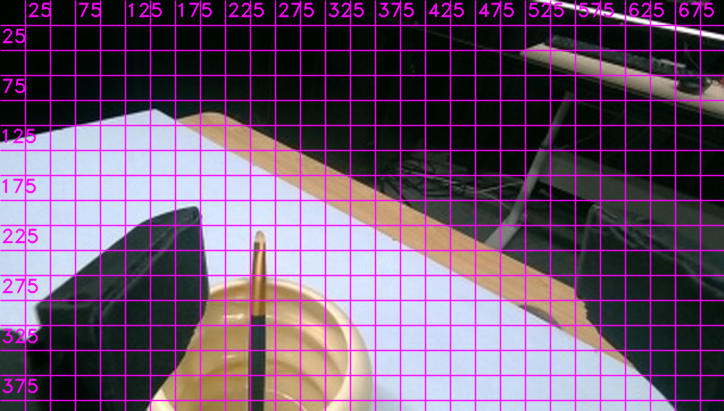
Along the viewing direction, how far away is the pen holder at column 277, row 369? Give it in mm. 244 mm
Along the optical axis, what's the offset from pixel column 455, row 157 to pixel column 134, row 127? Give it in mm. -1723 mm
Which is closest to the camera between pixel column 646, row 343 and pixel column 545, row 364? Pixel column 646, row 343
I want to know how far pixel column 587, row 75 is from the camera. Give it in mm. 951 mm
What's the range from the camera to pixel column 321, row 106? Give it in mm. 1671 mm
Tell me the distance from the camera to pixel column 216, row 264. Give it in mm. 353 mm
